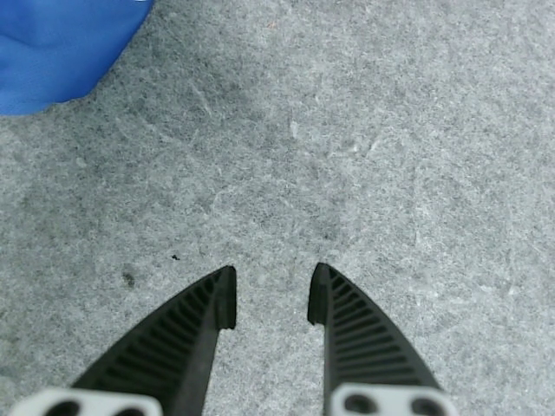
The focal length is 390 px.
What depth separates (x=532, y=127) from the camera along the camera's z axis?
0.832 ft

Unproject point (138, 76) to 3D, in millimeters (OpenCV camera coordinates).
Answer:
(-81, -74, 220)

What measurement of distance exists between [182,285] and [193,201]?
1.84 inches

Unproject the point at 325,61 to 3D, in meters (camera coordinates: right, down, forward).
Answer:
(0.025, -0.089, 0.237)

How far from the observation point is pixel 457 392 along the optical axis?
0.232m

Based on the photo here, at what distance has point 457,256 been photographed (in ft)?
0.783

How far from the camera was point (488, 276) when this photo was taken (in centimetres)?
24.1

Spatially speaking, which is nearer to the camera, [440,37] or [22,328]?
[22,328]

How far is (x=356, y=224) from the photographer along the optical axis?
0.231 m

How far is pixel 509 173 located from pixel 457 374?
128 millimetres

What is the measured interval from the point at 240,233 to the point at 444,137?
0.139 meters

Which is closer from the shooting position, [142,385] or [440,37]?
[142,385]

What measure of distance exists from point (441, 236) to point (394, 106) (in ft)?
0.278

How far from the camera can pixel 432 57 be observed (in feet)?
0.810

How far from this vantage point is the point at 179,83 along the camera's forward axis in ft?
0.731

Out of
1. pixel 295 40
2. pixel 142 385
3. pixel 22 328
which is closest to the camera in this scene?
pixel 142 385

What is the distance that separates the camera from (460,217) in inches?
9.49

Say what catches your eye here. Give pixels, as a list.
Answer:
- blue shirt (61, 43)
